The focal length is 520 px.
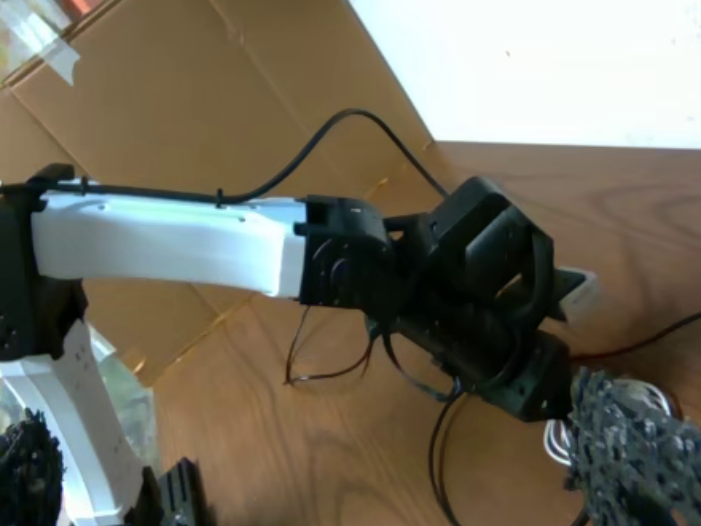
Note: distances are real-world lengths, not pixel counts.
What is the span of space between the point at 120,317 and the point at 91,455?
63.9 cm

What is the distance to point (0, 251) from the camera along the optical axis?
0.957 feet

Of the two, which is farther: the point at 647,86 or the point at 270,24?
the point at 270,24

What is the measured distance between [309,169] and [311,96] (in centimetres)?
14.4

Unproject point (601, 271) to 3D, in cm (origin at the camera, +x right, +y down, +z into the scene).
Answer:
(26.7, 0.9, 58.5)

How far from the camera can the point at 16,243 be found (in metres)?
0.291

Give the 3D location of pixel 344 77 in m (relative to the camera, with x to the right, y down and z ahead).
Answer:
(-0.013, -0.373, 1.038)

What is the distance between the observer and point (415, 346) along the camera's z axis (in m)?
0.661

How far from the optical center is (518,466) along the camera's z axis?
463 mm

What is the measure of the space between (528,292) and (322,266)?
16.2 centimetres

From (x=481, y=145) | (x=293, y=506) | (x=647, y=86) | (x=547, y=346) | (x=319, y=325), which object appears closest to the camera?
(x=547, y=346)

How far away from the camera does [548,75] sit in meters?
0.752

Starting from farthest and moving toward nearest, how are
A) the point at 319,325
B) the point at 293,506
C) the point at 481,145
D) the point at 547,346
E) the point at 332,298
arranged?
the point at 481,145 > the point at 319,325 > the point at 293,506 > the point at 547,346 > the point at 332,298

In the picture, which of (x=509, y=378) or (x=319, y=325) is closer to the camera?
(x=509, y=378)

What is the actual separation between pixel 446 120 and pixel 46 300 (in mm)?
877

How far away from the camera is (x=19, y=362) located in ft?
1.121

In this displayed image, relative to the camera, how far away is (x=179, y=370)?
100.0 centimetres

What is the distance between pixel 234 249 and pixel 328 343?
1.538 ft

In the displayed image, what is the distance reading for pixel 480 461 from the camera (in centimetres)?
48.7

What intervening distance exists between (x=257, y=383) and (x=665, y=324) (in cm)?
54.6

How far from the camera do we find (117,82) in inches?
34.63

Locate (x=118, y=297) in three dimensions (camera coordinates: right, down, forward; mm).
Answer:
(-458, 68, 979)
